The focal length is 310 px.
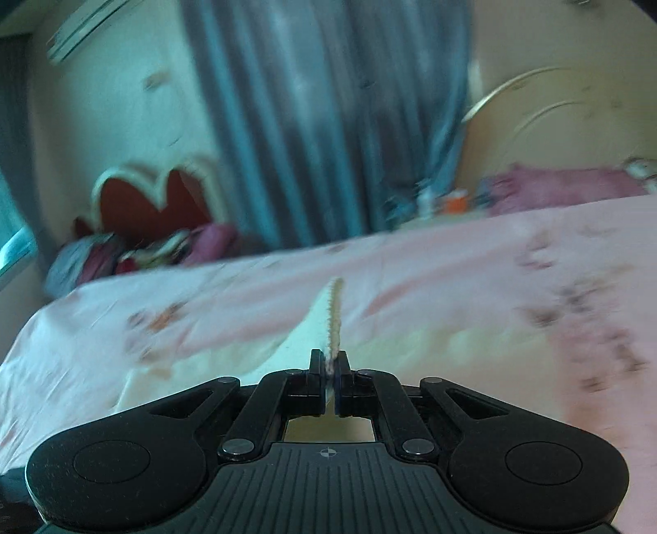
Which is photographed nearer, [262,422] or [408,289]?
[262,422]

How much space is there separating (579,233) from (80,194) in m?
2.72

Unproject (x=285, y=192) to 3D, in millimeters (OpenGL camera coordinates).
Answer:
(-224, 469, -1519)

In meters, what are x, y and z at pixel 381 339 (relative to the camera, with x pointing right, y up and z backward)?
(0.054, -0.059, -0.314)

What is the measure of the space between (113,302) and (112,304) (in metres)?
0.01

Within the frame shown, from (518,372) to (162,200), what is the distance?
1920mm

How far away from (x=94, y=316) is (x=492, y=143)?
1.70 meters

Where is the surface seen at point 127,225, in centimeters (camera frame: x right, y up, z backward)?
(-136.9, 39.4, -173.0)

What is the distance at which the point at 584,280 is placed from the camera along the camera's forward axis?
0.29 metres

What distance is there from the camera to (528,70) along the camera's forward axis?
3.353ft

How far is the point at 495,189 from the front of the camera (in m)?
1.30

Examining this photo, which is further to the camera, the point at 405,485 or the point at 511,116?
the point at 511,116

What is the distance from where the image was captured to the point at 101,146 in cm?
149.4

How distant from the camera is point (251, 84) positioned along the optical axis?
122.4cm

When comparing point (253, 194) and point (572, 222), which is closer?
point (572, 222)

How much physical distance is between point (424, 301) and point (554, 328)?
15.8 cm

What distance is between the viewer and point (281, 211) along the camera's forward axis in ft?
5.17

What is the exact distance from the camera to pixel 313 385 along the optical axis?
0.10m

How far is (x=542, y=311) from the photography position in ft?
0.92

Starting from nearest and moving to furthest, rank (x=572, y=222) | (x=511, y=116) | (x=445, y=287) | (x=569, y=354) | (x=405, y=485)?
(x=405, y=485)
(x=569, y=354)
(x=445, y=287)
(x=572, y=222)
(x=511, y=116)

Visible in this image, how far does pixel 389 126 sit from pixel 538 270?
121.4cm

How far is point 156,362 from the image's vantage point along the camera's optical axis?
35.4 cm

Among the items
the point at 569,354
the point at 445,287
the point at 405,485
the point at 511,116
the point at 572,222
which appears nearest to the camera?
the point at 405,485
